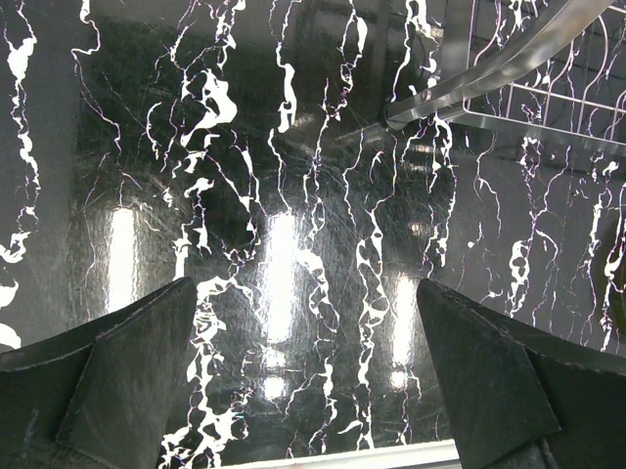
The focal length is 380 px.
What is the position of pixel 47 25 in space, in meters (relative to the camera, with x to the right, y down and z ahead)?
(-0.174, -0.139, 0.246)

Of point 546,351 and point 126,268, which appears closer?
point 546,351

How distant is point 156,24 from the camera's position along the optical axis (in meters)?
0.264

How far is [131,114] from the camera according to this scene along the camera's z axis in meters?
0.266

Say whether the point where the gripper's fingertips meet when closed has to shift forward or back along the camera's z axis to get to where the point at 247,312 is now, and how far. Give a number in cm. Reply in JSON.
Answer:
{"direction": "forward", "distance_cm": 15.5}

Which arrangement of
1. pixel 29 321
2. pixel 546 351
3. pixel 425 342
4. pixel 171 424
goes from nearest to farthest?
1. pixel 546 351
2. pixel 29 321
3. pixel 171 424
4. pixel 425 342

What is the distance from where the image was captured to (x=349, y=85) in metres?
0.309

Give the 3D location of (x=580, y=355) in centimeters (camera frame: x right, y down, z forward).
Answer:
(5.2, 2.3, 7.4)

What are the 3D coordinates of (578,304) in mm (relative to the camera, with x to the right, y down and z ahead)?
(284, 71, 406)

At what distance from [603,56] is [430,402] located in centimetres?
38.6

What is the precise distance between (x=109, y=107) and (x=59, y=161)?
0.050 meters

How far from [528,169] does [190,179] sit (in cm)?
31.4

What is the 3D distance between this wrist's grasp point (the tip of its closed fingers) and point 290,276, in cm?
16.3

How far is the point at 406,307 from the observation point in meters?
0.345

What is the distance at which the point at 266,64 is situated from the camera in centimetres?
28.8

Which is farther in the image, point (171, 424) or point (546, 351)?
point (171, 424)

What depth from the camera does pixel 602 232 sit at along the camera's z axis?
0.405 meters

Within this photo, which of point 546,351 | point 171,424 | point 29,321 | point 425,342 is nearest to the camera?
point 546,351

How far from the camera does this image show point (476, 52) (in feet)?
1.118

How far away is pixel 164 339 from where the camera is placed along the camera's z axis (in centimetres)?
11.5

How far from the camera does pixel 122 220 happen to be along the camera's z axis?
271 mm

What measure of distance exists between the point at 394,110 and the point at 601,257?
29.5 centimetres

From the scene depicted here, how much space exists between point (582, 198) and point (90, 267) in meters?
0.459

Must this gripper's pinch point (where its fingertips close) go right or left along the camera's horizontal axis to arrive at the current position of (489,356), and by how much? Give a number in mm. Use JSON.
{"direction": "right", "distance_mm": 44}

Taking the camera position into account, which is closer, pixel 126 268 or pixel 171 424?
pixel 126 268

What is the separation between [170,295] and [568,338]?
0.439 meters

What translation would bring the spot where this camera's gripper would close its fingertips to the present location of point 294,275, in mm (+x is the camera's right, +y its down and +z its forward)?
(-14, 11, 163)
